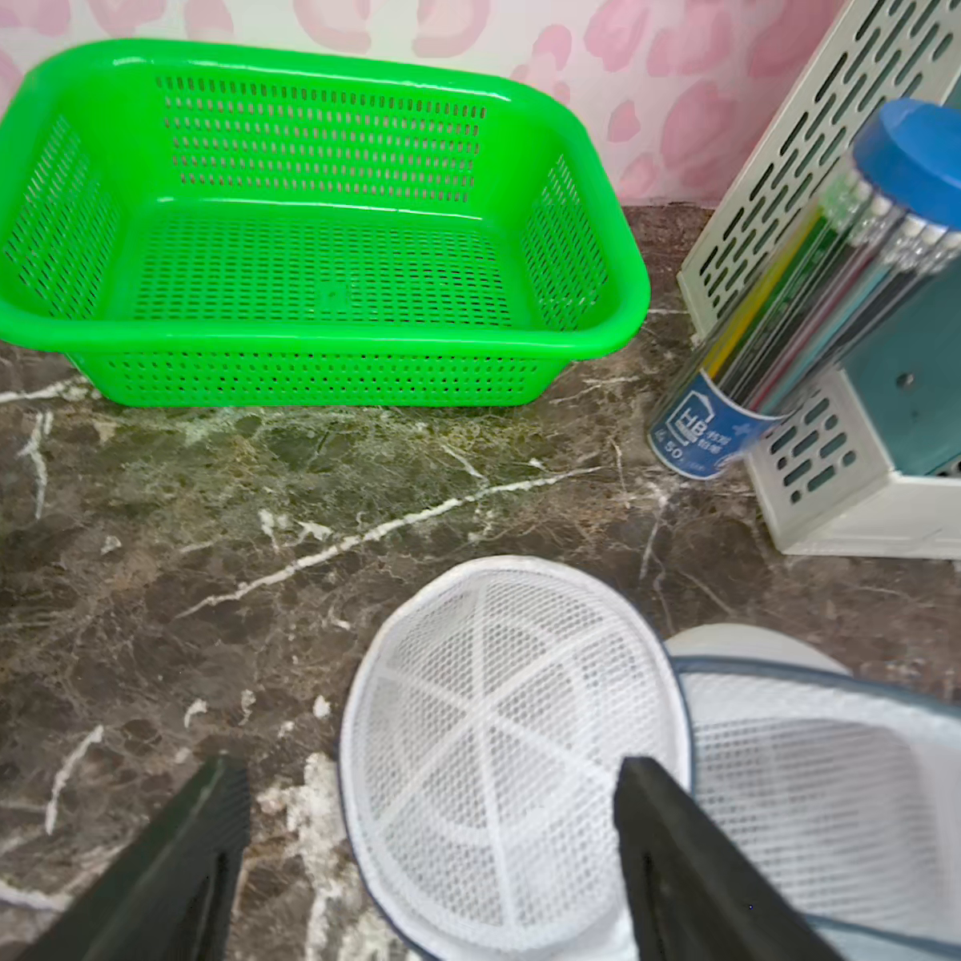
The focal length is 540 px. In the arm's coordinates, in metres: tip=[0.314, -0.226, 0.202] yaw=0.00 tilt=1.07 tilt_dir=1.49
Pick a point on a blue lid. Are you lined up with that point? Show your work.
Blue lid: at (931, 158)
Where the gripper would land, going straight down: (370, 834)
Gap right in the picture ~ 0.195 m
Gap up in the picture ~ 0.204 m
Picture right, in the arm's axes = (cos(yaw), sin(yaw)) = (cos(0.00), sin(0.00)) = (1.000, 0.000)
Picture up, in the arm's axes = (-sin(yaw), cos(yaw)) = (0.000, 1.000)
Move = gap right * picture right + gap up * picture up = 0.195 * (1.000, 0.000) + 0.204 * (0.000, 1.000) = (0.195, 0.204) m
Goal = tip + move = (0.314, -0.226) + (0.195, 0.204) = (0.509, -0.022) m
Distance to move = sqrt(0.195**2 + 0.204**2) = 0.282 m
Lined up (within 0.02 m)? 0.282 >= 0.02, so no
